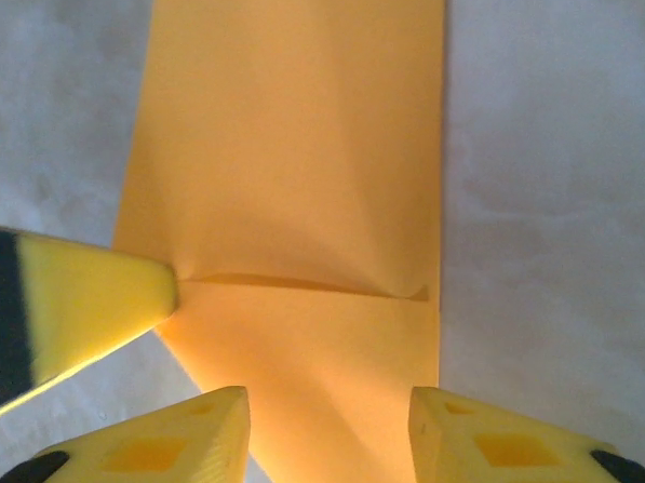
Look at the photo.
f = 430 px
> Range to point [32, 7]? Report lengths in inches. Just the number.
7.9
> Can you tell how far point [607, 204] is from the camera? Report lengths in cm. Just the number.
8.2
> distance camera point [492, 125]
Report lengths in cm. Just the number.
9.3
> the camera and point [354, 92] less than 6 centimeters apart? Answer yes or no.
No
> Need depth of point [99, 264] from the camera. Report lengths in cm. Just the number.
10.9
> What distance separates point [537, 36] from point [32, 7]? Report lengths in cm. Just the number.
22.3
